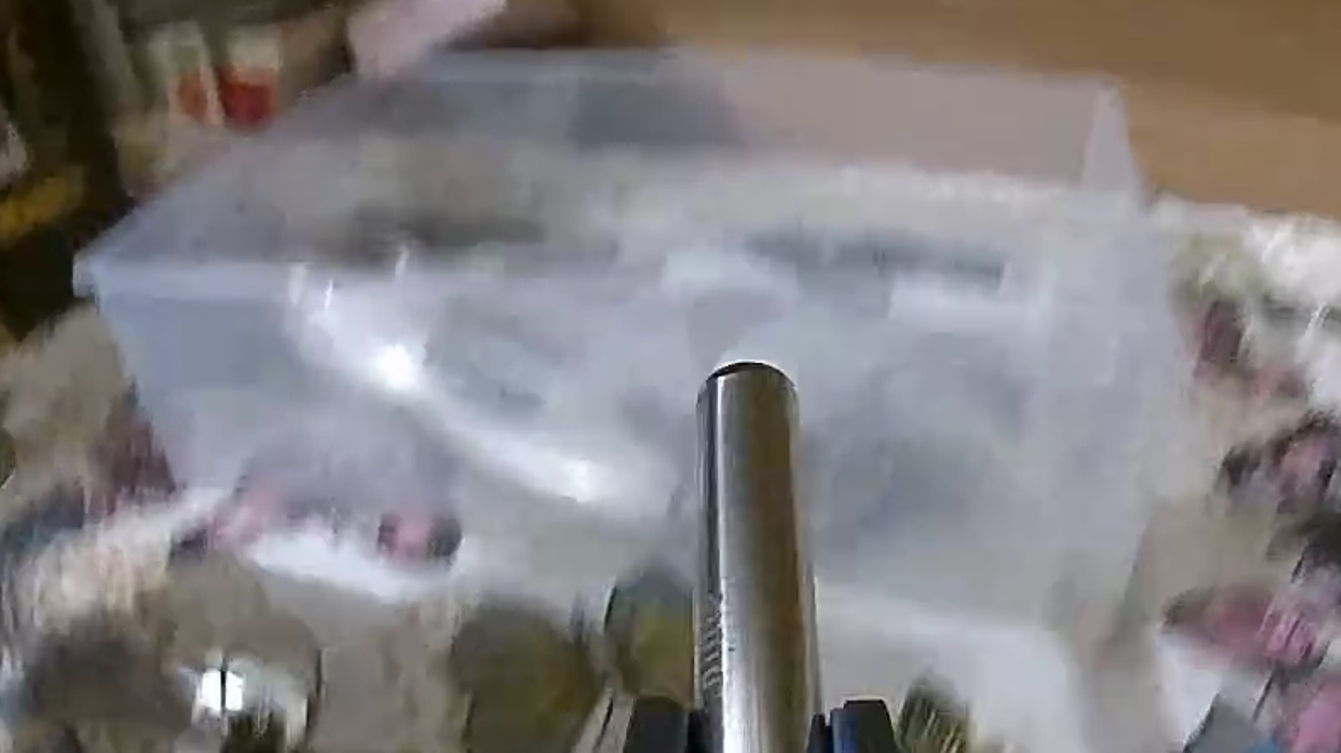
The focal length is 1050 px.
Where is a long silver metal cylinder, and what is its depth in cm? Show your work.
Location: (761, 691)
Opposite edges: (701, 726), (815, 722)
Span in the image = √((815 - 701)² + (726 - 722)²) = 114 px
True span ≈ 1.3 cm
Depth = focal length × true span / span in the image = 1050 × 1.3 / 114 = 12.0 cm
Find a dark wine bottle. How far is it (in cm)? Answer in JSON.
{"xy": [26, 155], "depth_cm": 31.0}
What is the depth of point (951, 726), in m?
0.202
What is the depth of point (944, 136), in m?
0.316
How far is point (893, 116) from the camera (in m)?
0.316
